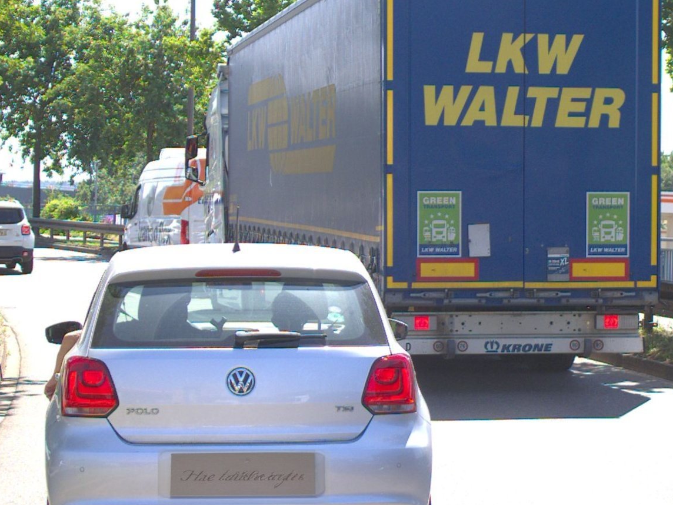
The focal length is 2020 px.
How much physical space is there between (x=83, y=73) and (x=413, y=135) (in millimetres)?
52074

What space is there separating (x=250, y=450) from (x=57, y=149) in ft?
208

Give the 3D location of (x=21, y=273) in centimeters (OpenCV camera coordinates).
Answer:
(-695, 47, 4436)

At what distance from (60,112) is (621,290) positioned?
53.0m

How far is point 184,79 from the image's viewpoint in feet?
189

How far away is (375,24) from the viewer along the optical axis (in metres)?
18.3

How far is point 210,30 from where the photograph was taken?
53768mm

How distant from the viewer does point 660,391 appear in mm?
18692

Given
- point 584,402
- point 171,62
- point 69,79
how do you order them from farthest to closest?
point 69,79
point 171,62
point 584,402

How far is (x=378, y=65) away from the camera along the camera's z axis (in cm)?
1866

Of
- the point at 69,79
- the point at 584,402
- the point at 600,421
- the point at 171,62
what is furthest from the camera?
the point at 69,79

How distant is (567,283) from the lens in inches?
709

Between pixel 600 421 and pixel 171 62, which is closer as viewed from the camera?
pixel 600 421

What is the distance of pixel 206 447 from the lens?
26.5 feet

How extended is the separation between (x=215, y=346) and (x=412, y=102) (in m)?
8.36

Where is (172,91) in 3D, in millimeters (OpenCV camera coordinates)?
(-4600, -4502, 56651)

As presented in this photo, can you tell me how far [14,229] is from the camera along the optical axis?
151ft

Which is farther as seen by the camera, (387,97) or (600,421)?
(387,97)

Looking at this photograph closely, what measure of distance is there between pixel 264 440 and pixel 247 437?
0.19 m

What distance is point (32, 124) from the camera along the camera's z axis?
238 ft

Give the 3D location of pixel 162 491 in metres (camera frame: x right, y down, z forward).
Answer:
(-0.69, 0.95, 8.01)

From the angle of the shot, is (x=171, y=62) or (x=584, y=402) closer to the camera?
(x=584, y=402)

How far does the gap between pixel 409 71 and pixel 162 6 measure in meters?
42.6
